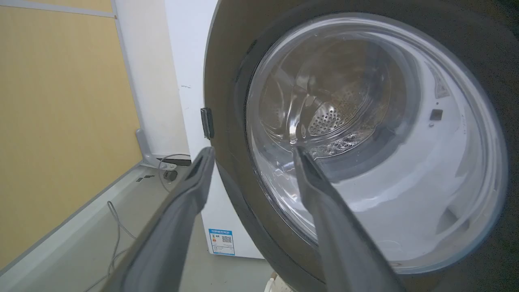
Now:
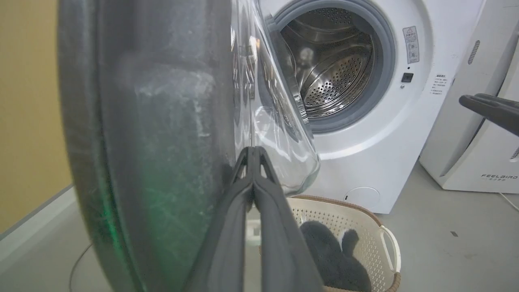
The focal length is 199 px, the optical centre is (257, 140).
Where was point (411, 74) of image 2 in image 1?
[440, 111]
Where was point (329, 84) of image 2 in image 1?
[334, 112]
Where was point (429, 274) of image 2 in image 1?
out of view
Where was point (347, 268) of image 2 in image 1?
out of view
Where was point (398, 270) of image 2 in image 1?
out of view
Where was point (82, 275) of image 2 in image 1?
out of view
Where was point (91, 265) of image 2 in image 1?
out of view
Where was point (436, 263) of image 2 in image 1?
out of view
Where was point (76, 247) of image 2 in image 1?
out of view
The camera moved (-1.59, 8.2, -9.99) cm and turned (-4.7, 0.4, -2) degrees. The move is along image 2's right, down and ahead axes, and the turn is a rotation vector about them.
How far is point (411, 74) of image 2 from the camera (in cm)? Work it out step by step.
In image 1: (440, 111)
Lens distortion: too large to triangulate
Estimated depth ~ 45.8 cm
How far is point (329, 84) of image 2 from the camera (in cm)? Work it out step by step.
In image 1: (334, 112)
Lens distortion: small
With the camera's turn undone = (334, 112) rotated by (4.7, -0.4, 2) degrees = (335, 98)
Disparity in y = 98 - 84 = 14 px
Pixels from centre = 98 - 140 = -42 px
Depth = (focal length * move down - pixels from centre * move ahead) / disparity = (199 * 8.2 - (-42) * (-9.99)) / 14 = (1631.8 - 419.58) / 14 = 1212.22 / 14 = 86.6 cm
